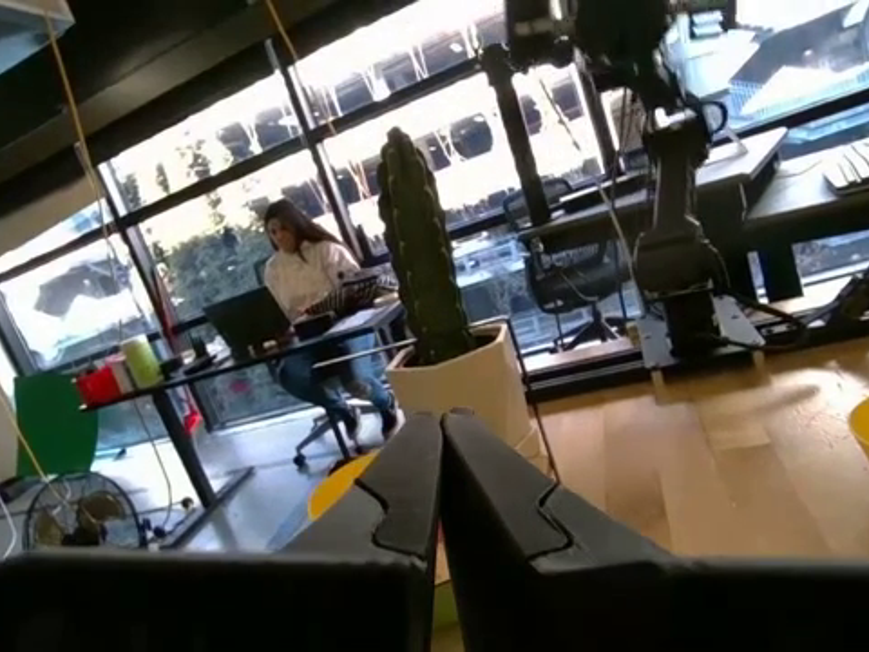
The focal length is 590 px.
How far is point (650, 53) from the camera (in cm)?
48.6
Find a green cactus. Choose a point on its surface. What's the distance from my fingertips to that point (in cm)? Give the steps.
Where the fingertips would meet: at (440, 434), depth ≈ 11.0 cm
Green cactus: at (419, 245), depth ≈ 58.9 cm
Forward = object depth - fingertip depth = 58.9 - 11.0 = 47.9 cm
Right of the fingertips ≈ 2.3 cm
Down from the fingertips ≈ -10.6 cm
Straight-line distance = sqrt(forward^2 + right^2 + down^2) = sqrt(47.9^2 + 2.3^2 + (-10.6)^2) = 49.1 cm
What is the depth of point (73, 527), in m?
2.351
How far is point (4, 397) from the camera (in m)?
4.191
